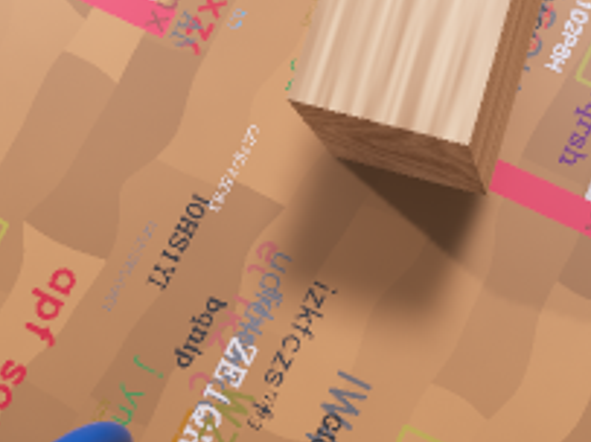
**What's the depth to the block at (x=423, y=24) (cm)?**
35.7 cm.

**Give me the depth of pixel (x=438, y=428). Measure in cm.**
40.1 cm.

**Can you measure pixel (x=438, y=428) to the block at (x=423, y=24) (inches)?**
4.8 in.

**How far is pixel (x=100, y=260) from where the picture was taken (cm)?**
43.3 cm.

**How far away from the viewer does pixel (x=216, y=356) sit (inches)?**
16.5 in.

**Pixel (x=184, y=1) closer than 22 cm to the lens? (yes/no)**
No.

